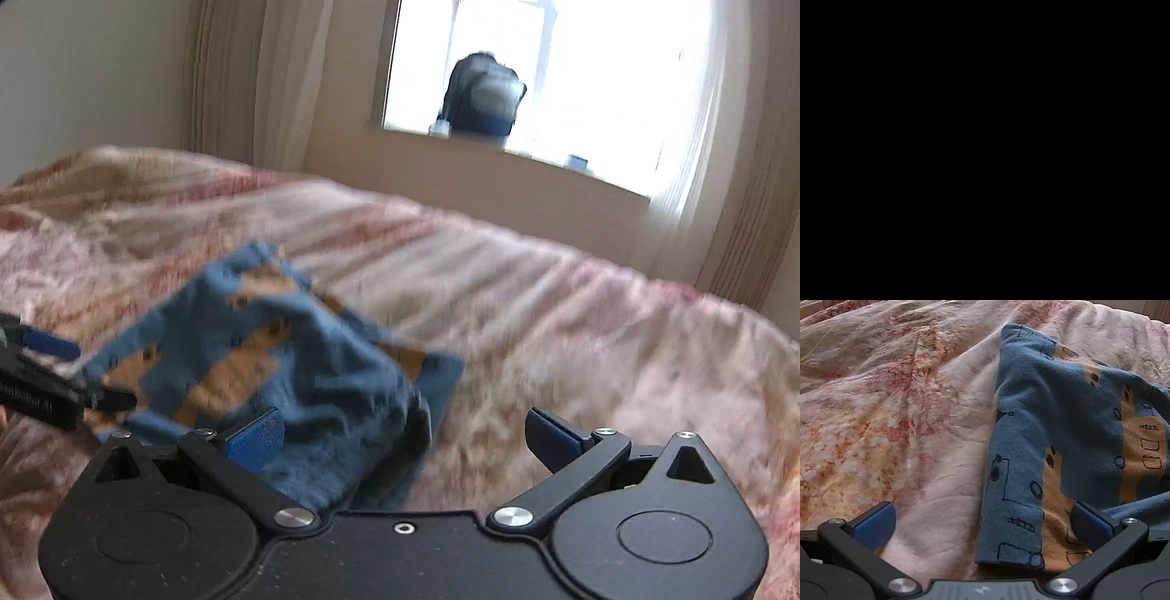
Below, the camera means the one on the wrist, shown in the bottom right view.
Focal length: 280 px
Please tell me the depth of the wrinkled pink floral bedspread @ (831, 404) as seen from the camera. 20.2 cm
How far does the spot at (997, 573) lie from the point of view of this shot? 12.7 cm
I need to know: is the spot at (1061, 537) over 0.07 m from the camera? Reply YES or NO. YES
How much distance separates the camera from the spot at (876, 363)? 24.4 cm
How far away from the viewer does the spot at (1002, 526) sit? 12.8 cm
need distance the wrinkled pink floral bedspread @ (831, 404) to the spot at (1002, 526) 17.1 cm
